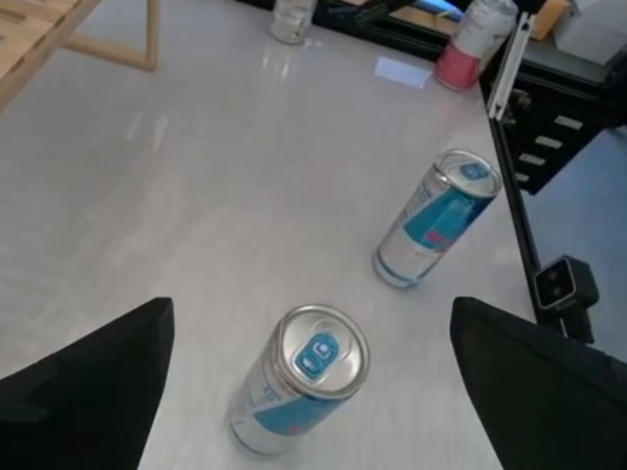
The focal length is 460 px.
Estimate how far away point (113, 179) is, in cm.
43.8
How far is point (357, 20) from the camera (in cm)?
70.8
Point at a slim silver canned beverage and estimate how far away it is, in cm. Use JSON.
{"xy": [310, 368], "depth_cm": 22.6}
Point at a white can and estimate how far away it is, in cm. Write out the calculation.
Position in the image: (292, 2)
Edges: (275, 1), (312, 11)
Size in the image = sqrt((312 - 275)^2 + (11 - 1)^2) = 38 px
Actual size: about 5.2 cm
Depth = focal length * actual size / size in the image = 460 * 5.2 / 38 = 62.9 cm
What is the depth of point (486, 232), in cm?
51.5
